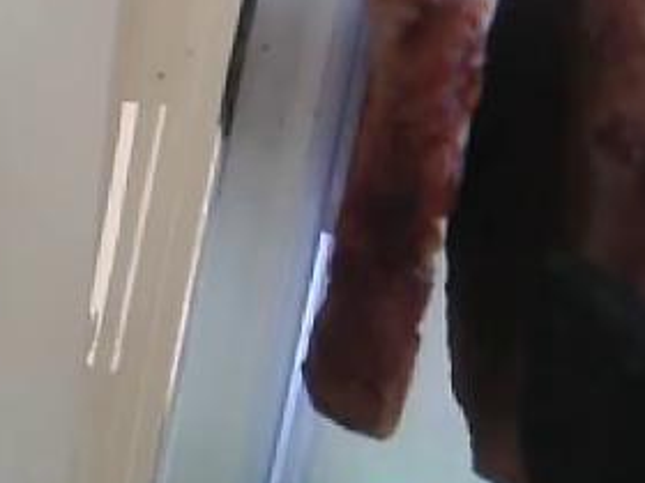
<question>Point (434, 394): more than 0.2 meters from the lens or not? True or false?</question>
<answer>True.</answer>
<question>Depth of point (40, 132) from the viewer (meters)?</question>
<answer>About 0.226 meters.</answer>
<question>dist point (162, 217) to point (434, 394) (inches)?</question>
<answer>About 2.7 inches.</answer>
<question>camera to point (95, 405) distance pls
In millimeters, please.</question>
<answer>About 247 millimeters.</answer>
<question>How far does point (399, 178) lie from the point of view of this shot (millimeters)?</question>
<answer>About 137 millimeters.</answer>
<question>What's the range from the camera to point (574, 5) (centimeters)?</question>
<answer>About 15.5 centimeters.</answer>
